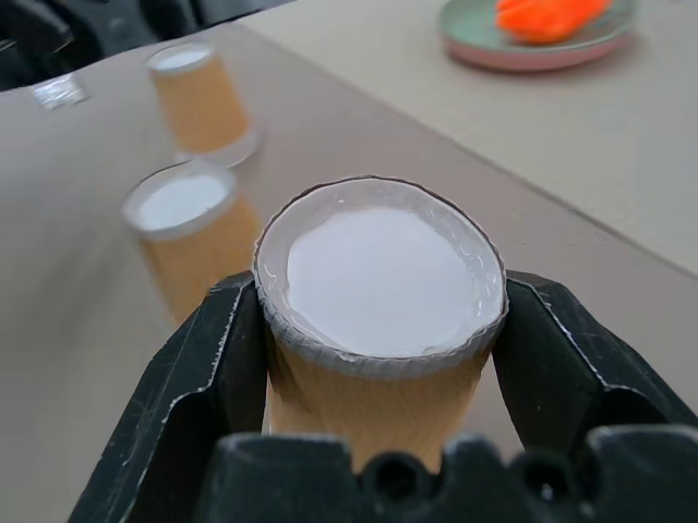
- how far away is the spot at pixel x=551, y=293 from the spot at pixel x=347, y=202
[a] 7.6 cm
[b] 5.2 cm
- [b]
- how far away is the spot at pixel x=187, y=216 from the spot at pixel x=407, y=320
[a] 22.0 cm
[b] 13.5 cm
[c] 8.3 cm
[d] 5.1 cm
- [b]
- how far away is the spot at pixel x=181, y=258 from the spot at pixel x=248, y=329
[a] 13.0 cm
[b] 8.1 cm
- [a]
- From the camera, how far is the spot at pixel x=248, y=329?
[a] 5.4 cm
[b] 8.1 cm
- [b]
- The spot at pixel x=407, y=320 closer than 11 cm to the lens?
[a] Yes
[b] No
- [a]
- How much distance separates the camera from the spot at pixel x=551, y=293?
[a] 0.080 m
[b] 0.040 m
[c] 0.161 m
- [a]
